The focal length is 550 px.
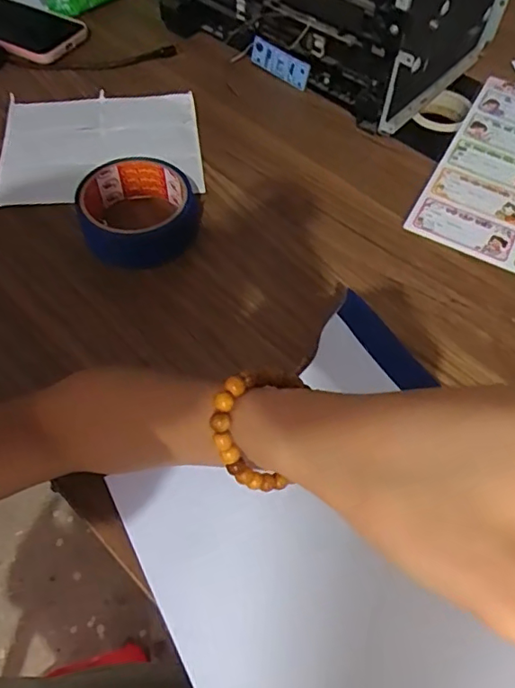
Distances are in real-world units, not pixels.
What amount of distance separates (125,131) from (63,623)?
0.831 m

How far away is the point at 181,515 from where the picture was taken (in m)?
0.326

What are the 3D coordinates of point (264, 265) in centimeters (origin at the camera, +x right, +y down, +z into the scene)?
(0.6, -6.2, 43.1)

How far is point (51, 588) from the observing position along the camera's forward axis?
0.974 metres

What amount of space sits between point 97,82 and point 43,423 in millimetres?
418

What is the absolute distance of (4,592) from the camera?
96.4 cm

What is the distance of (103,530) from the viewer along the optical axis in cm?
32.4

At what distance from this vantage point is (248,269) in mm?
429

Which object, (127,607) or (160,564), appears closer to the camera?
(160,564)

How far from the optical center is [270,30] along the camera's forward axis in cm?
52.0

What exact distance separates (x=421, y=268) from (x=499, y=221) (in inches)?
3.72

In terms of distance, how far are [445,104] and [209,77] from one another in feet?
0.811

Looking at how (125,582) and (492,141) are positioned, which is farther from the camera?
(125,582)

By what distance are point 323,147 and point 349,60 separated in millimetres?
79

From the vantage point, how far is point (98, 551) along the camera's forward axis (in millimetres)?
1007

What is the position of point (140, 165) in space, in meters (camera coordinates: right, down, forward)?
(-0.094, -0.144, 0.441)

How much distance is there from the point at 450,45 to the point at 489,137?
0.316 feet

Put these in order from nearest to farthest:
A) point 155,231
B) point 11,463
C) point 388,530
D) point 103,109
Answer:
point 388,530
point 11,463
point 155,231
point 103,109

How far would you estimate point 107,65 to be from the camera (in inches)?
22.78

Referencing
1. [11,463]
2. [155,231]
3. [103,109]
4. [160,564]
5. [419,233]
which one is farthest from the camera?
[103,109]

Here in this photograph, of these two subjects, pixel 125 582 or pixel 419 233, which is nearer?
pixel 419 233

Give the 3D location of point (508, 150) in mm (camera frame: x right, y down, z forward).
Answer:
(241, -185, 527)

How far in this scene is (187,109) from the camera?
53.5 centimetres
